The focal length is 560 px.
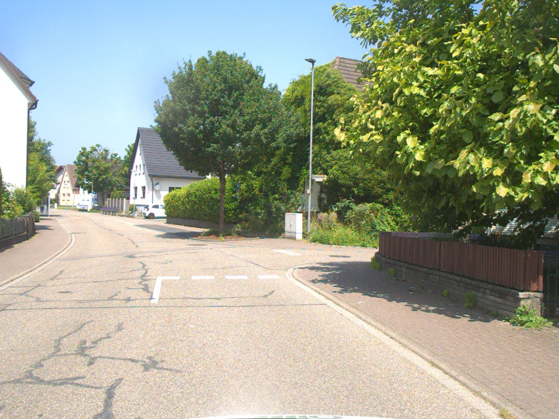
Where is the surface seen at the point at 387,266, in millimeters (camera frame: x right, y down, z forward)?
(2514, 1281, 13245)

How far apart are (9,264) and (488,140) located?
12037 mm

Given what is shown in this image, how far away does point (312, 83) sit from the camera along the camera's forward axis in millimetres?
29926

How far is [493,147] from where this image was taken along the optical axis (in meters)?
7.76

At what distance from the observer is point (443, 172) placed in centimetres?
815

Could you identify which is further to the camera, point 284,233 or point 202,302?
point 284,233

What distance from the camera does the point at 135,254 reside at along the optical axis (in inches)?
702

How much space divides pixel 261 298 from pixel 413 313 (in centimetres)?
269

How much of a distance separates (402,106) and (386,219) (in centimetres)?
1610

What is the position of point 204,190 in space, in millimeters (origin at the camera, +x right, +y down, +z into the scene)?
(-4828, -1191, 36409)

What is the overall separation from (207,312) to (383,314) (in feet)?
8.45

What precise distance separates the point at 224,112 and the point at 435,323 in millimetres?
17684

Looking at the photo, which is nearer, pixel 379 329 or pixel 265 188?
pixel 379 329

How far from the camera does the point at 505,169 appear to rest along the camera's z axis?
7.01m

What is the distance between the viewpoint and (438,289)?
1009cm

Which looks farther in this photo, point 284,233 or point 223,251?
point 284,233

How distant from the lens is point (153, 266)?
14354 mm

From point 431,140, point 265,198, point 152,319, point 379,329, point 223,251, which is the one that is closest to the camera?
point 379,329

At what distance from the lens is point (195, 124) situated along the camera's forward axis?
2318 cm

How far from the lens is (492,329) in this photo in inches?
277

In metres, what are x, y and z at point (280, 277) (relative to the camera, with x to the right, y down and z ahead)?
(0.03, 1.44, 12.53)

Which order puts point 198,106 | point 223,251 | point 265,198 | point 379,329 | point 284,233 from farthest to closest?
point 265,198
point 284,233
point 198,106
point 223,251
point 379,329

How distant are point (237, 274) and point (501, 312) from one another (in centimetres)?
663
